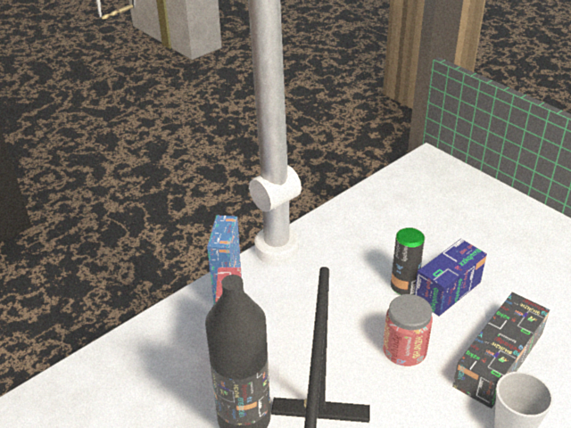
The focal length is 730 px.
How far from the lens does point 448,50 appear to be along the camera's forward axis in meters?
2.701

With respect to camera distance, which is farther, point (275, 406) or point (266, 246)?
point (266, 246)

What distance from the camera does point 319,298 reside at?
944 millimetres

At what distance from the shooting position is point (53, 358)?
241.3cm

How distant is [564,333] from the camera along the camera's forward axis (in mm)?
1322

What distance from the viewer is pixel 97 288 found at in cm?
265.9

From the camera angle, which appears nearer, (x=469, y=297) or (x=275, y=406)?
(x=275, y=406)

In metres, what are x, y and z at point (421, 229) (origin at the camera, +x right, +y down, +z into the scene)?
(0.288, 0.033, 1.548)

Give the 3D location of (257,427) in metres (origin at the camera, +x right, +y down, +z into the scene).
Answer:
(-0.044, 0.337, 1.152)

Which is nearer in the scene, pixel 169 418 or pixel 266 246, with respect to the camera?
pixel 169 418

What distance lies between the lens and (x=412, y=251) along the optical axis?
4.339 ft

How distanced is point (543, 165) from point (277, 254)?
0.606 metres

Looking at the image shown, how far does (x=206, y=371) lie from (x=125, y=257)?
1594 millimetres

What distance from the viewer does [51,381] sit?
4.123ft

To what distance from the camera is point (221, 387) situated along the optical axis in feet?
3.570

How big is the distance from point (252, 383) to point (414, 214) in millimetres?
654

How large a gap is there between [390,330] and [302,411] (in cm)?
19.9

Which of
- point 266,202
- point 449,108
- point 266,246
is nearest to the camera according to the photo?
point 266,202

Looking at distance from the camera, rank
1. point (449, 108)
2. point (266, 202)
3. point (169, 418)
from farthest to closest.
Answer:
point (449, 108) > point (266, 202) > point (169, 418)

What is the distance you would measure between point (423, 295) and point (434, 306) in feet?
0.095

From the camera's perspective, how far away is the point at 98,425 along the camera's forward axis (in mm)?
1186

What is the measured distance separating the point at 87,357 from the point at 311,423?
2.056 feet

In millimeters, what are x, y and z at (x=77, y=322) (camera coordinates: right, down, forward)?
(-725, 377, 2533)
